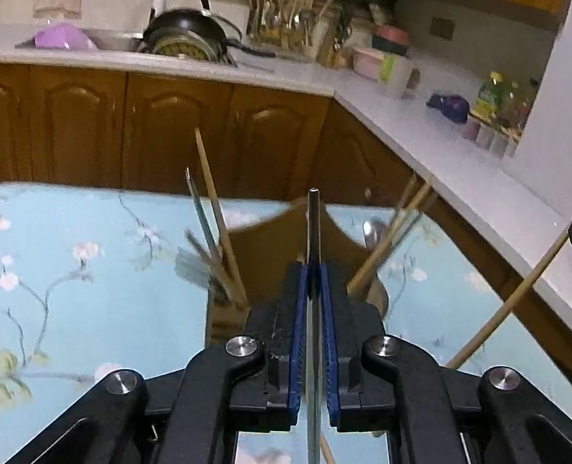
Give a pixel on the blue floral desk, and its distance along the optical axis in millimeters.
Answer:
[31, 296], 375 millimeters

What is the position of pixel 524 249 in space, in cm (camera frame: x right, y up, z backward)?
(42.5, -4.5, -61.0)

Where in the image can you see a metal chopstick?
[314, 225]

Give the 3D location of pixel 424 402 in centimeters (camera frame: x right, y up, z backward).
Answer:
(2.4, -3.2, -6.3)

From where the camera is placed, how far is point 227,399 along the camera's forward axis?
69 mm

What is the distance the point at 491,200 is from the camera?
76.3 cm

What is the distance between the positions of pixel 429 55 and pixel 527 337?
148.2 centimetres

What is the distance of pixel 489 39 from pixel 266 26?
0.91 m

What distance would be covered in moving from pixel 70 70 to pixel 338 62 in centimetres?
114.0

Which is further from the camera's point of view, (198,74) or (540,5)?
(198,74)

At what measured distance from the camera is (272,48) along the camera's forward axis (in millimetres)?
1503

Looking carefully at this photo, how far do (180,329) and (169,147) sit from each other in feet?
3.27

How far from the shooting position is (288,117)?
132.1 centimetres

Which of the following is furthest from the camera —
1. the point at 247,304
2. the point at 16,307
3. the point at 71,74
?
the point at 71,74

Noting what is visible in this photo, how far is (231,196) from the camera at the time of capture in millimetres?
1462

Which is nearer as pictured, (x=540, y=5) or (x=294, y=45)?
(x=540, y=5)

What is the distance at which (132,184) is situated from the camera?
132.6 centimetres

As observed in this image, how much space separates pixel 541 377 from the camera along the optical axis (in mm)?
427

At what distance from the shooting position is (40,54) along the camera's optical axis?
975 mm
